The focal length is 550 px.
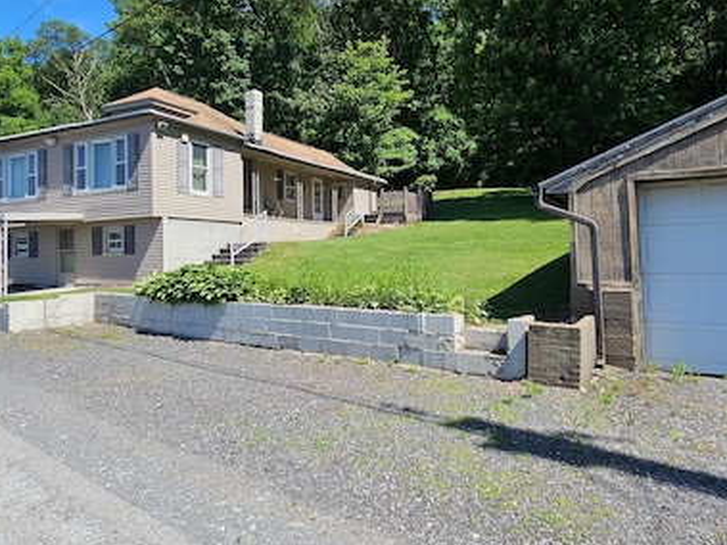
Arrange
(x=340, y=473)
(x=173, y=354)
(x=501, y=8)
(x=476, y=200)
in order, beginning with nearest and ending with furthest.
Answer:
(x=340, y=473)
(x=173, y=354)
(x=501, y=8)
(x=476, y=200)

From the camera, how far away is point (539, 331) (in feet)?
20.3

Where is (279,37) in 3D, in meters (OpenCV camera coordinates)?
(-4.57, -13.18, 30.30)

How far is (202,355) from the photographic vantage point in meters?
8.68

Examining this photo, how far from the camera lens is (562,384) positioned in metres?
6.08

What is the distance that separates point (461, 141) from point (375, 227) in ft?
31.2

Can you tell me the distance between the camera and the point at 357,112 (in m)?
27.2

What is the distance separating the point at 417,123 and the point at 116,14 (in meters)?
23.1

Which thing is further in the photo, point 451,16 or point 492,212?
point 451,16

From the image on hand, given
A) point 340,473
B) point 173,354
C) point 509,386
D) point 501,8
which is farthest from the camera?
point 501,8

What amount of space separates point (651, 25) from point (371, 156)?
13.8m

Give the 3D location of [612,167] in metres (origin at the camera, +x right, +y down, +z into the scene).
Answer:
(3.21, -1.35, 6.68)

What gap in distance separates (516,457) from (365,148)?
24688 millimetres

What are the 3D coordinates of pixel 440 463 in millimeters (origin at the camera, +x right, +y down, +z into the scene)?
(615, 1462, 4291)

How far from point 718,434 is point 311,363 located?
16.2 ft

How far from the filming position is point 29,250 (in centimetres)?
1885

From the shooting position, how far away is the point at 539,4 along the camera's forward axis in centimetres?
1962

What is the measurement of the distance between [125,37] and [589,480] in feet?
129

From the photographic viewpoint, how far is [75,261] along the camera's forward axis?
17593mm

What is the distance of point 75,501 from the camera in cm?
396

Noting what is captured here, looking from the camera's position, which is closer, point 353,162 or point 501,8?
point 501,8

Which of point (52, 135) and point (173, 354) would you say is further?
point (52, 135)

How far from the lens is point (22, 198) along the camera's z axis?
18311 millimetres
